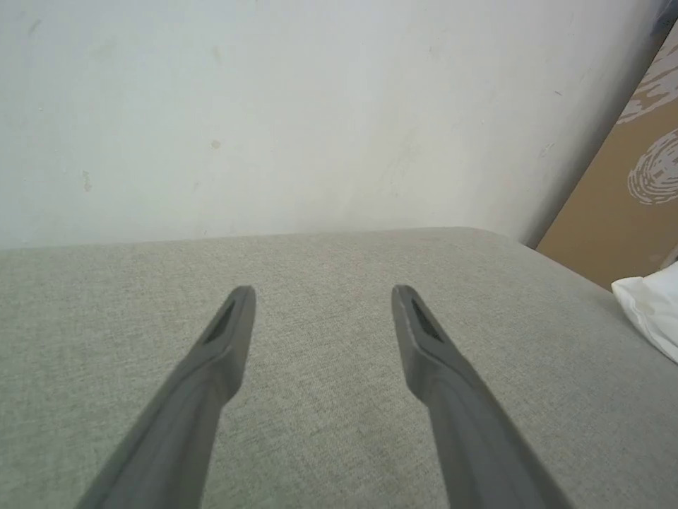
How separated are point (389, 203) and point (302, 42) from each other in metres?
0.307

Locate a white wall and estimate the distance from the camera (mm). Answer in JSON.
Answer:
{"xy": [239, 107], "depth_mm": 386}

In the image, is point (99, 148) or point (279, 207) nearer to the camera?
point (99, 148)

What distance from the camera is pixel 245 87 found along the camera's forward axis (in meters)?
0.378

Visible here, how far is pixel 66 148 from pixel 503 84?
2.119 ft

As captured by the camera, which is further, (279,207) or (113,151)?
(279,207)

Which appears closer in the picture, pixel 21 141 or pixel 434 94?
pixel 21 141

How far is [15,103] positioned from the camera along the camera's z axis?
281 millimetres

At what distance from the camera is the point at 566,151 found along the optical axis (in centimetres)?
84.7

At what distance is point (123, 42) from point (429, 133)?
1.441 feet

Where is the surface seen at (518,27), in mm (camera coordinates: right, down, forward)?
(290, -366, 542)

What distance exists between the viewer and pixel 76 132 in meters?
0.318

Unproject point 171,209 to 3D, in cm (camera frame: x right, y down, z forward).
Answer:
(-20.2, -5.4, 41.3)

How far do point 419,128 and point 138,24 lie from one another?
0.402 metres

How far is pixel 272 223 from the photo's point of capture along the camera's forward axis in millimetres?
505

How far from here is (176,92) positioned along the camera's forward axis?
0.344 m

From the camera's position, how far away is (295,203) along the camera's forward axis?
0.508 meters

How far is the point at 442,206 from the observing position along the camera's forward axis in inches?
27.80
